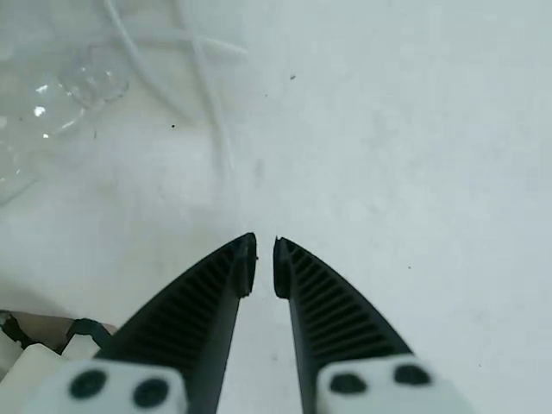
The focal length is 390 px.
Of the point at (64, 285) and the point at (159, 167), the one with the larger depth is the point at (64, 285).
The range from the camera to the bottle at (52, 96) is 16.7 cm.
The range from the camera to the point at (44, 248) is 20.7 cm.
